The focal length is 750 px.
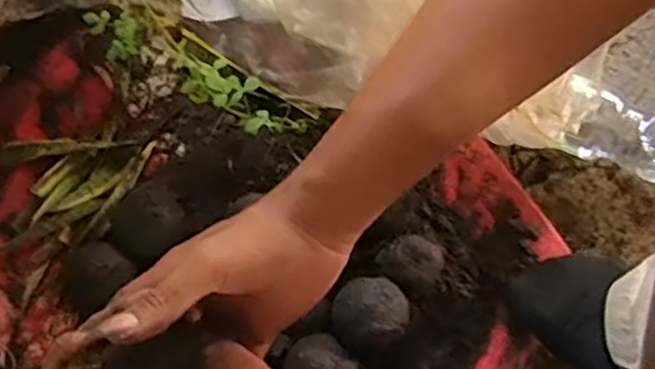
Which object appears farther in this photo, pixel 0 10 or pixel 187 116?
pixel 187 116

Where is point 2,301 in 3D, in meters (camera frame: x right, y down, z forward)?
(-0.286, 0.103, 0.649)

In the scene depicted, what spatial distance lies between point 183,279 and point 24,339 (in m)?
0.369

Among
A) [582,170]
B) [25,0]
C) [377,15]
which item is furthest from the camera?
[582,170]

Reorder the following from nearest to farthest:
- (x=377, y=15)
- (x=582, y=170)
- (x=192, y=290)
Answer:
(x=192, y=290) → (x=377, y=15) → (x=582, y=170)

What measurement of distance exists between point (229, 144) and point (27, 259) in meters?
0.210

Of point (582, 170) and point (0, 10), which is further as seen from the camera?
point (582, 170)

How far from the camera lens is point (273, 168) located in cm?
67.6

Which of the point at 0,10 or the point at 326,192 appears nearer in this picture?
the point at 326,192

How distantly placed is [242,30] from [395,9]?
22.7cm

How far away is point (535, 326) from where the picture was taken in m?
0.608

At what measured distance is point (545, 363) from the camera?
64.5 cm

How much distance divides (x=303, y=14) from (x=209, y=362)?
0.357m

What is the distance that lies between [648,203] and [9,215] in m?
0.582

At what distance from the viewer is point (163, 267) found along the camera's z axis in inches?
15.34

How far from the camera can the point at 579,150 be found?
27.49 inches

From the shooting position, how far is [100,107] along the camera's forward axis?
71.2cm

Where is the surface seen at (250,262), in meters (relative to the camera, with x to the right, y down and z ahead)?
(-0.036, 0.037, 0.356)

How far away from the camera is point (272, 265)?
36.1cm

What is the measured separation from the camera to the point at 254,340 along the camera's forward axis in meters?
0.419

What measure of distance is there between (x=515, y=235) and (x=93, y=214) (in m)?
0.378

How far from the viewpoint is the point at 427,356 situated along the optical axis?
0.637 meters

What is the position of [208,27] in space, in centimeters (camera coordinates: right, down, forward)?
(-11.6, -15.3, 72.8)
